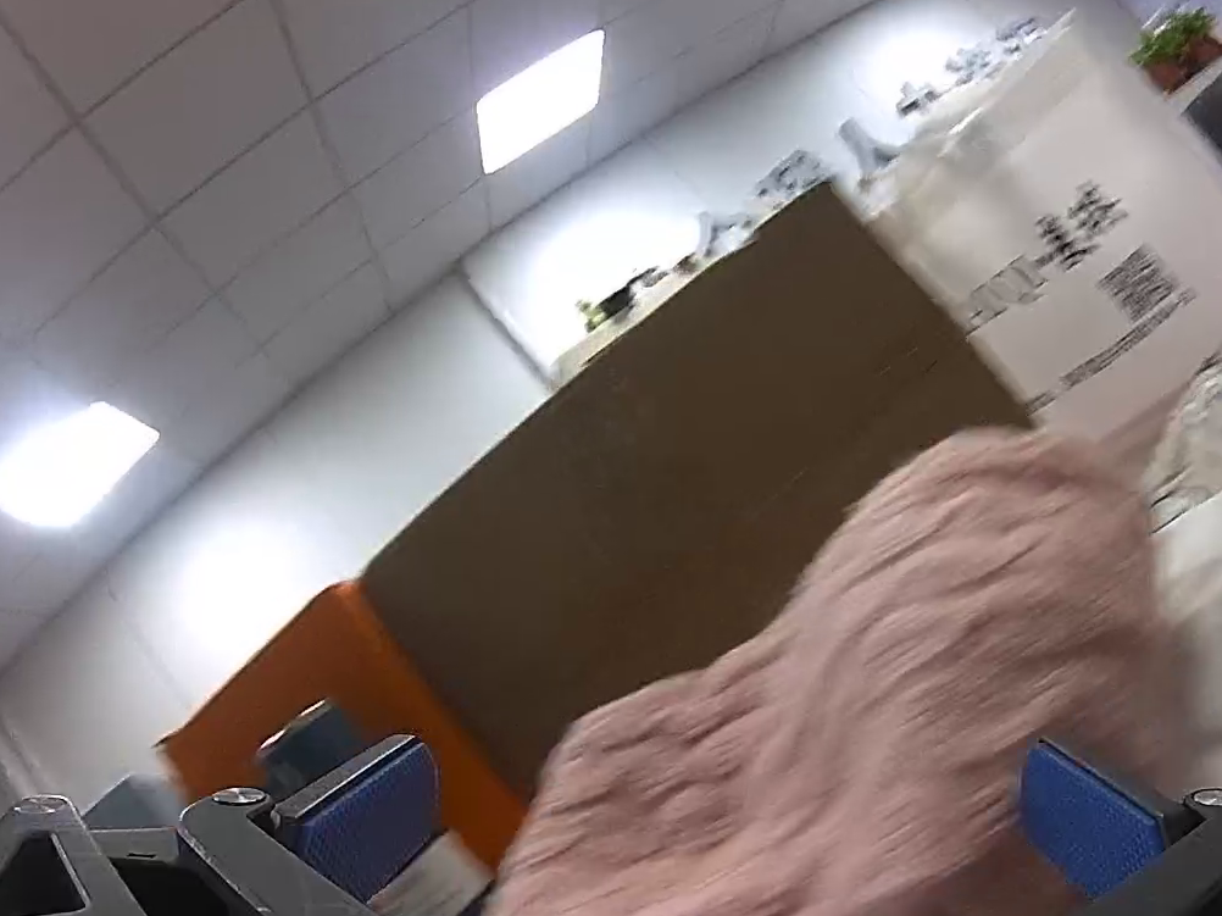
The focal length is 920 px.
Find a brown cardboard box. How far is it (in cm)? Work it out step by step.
Pixel: (634, 531)
Edge pixels: (432, 685), (927, 297)
Apparent span = √((927 − 432)² + (685 − 297)²) = 629 px
True span ≈ 40.1 cm
Depth = focal length × true span ÷ apparent span = 920 × 40.1 ÷ 629 = 58.7 cm
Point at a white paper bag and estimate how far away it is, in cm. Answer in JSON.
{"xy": [1095, 250], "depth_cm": 59.1}
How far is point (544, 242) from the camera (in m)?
4.184
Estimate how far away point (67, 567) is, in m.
3.376
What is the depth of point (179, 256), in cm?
247.0
